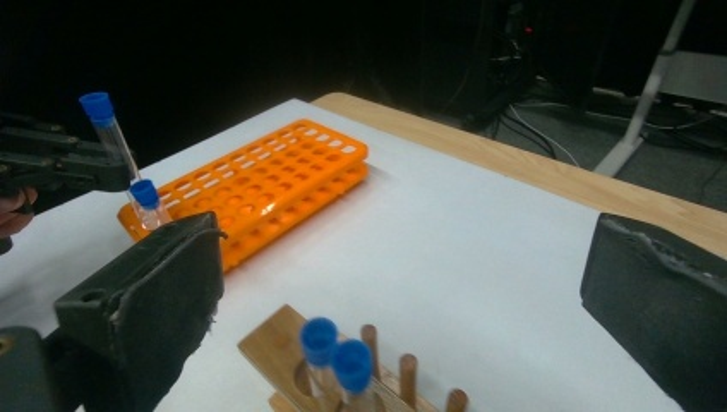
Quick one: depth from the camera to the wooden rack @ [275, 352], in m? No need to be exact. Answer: The estimated depth of the wooden rack @ [275, 352] from the camera is 0.19 meters.
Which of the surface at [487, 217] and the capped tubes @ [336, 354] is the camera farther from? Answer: As for the surface at [487, 217] and the capped tubes @ [336, 354], the farther away is the surface at [487, 217].
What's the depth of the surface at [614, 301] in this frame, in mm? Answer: The surface at [614, 301] appears at a camera distance of 76 millimeters.
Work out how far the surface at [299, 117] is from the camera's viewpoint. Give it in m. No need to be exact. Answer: The camera sees the surface at [299, 117] at a depth of 0.60 meters.
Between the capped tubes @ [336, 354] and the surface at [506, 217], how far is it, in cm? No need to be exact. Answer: Taking depth into account, the surface at [506, 217] and the capped tubes @ [336, 354] are 29 centimeters apart.
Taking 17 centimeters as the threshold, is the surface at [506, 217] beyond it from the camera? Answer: yes
